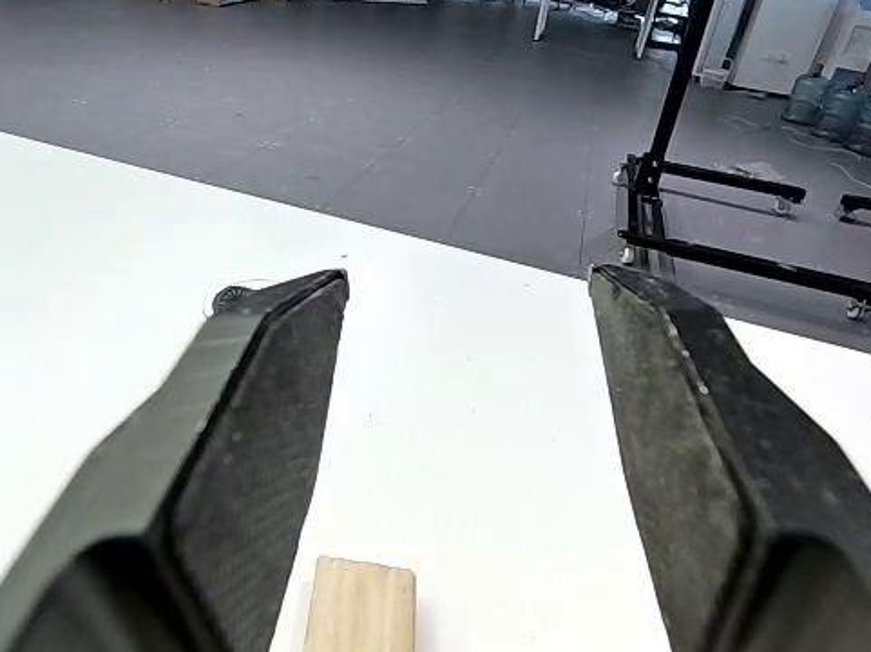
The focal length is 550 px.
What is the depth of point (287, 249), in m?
0.39
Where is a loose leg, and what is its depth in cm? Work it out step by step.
Location: (359, 611)
Edge pixels: (310, 607), (413, 610)
Size in pixels = sqrt((413 - 310)**2 + (610 - 607)**2) = 103 px
True size ~ 3.4 cm
Depth = focal length * true size / size in pixels = 550 * 3.4 / 103 = 18.2 cm
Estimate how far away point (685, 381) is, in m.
0.07
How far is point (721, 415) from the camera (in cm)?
6.0
